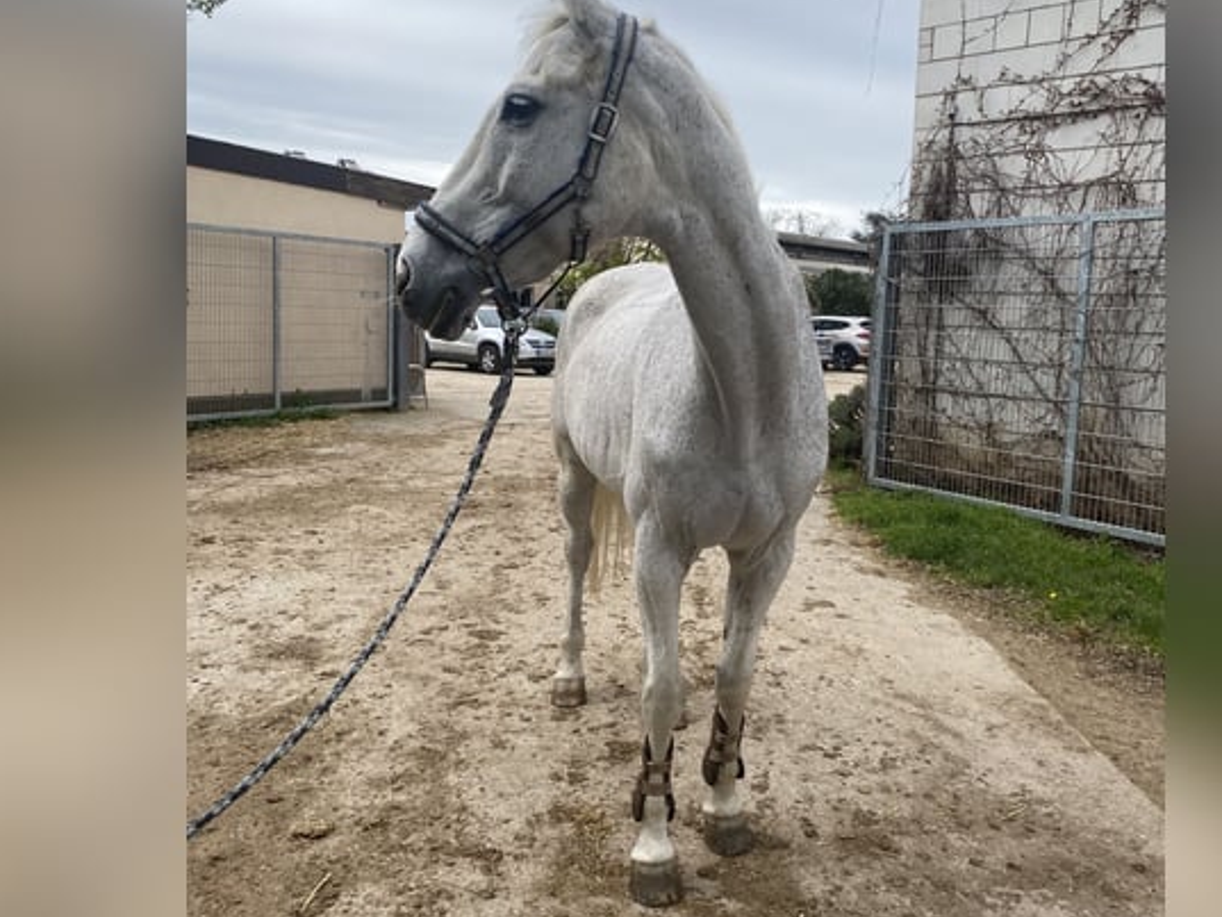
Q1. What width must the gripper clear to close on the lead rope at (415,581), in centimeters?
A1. About 1.9 cm

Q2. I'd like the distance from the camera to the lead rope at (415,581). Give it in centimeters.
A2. About 217.7 cm

